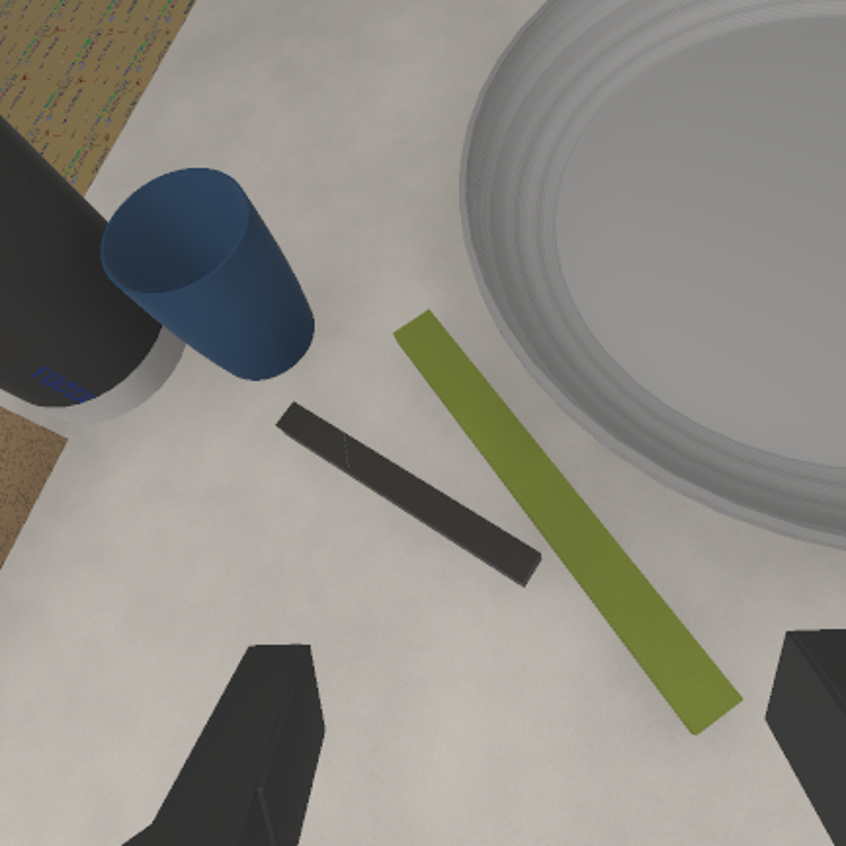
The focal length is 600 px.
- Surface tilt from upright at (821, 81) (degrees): 90
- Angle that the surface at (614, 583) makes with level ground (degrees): 0
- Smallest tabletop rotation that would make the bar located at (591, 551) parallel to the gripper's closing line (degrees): 58
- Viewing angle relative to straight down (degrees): 26
